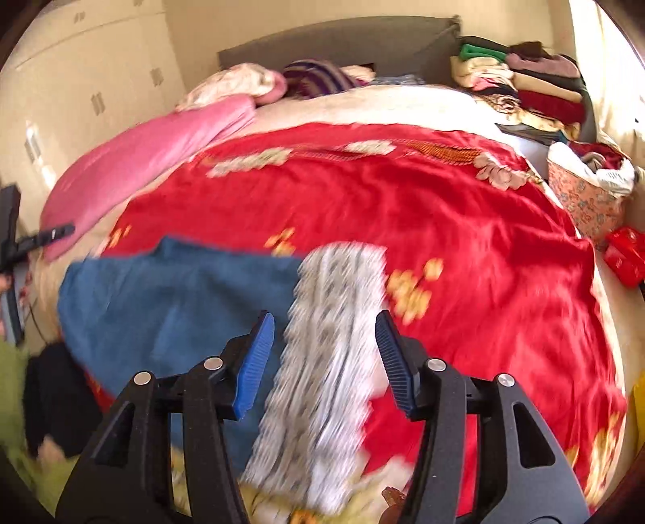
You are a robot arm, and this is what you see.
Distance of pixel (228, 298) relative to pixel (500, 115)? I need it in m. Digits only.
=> 1.544
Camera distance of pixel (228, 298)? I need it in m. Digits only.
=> 0.231
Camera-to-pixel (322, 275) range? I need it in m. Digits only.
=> 0.222
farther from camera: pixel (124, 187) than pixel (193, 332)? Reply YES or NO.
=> YES
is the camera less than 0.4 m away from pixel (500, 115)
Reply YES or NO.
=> NO
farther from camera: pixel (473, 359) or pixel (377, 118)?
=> pixel (377, 118)
